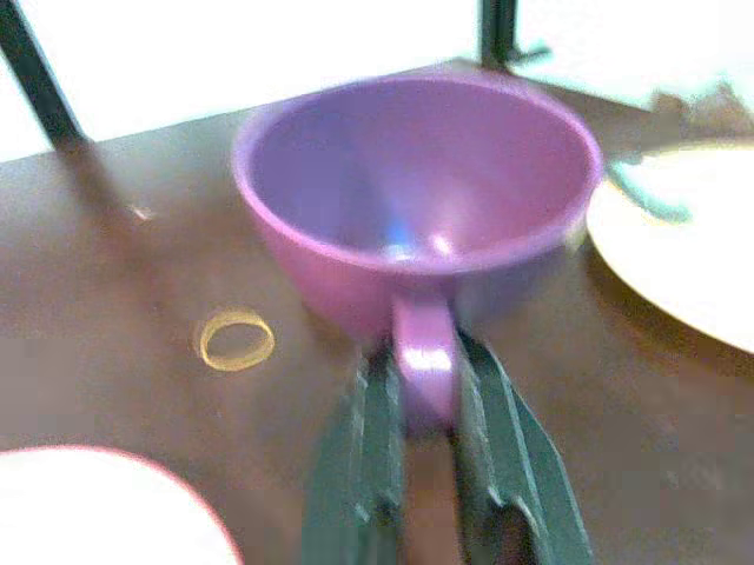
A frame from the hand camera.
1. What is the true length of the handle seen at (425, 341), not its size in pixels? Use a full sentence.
The estimate for the length of the handle seen at (425, 341) is 2.7 cm.
